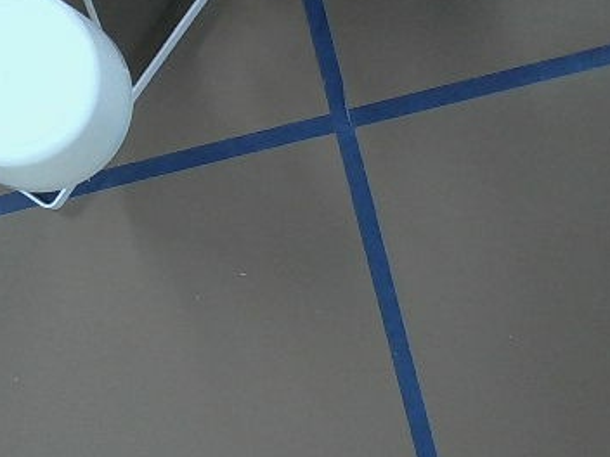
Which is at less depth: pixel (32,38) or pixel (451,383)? pixel (32,38)
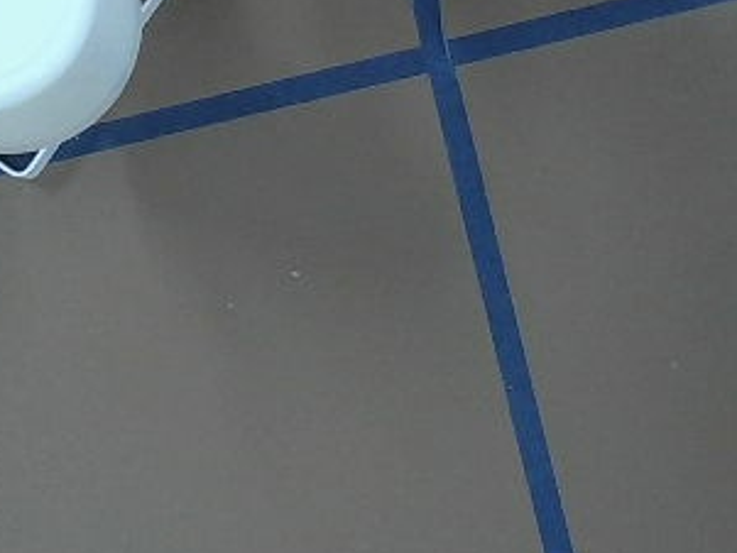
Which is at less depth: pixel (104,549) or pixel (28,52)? pixel (28,52)
